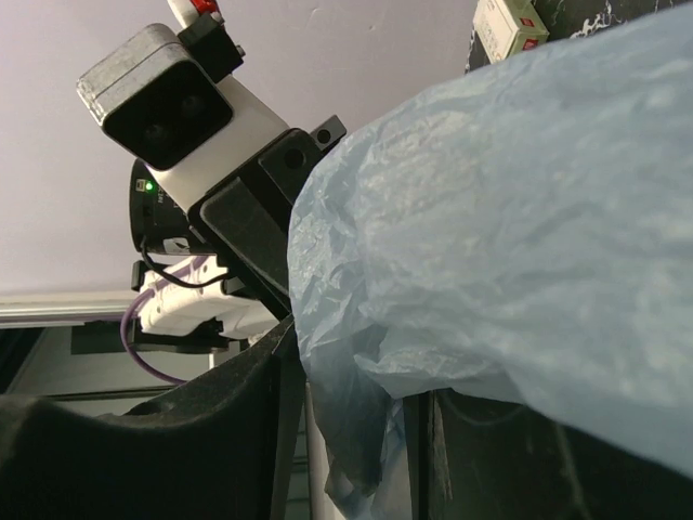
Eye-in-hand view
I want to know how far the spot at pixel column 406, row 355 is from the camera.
3.5 inches
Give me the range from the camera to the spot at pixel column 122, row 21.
24.6 inches
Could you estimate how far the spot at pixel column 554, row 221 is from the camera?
2.8 inches
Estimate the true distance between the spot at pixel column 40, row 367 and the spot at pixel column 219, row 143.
150.4 inches
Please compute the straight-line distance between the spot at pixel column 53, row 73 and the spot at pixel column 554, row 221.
30.0 inches
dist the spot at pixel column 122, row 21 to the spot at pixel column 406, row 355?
27.4 inches
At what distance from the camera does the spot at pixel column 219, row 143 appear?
8.0 inches
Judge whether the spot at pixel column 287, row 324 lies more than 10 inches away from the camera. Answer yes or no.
no
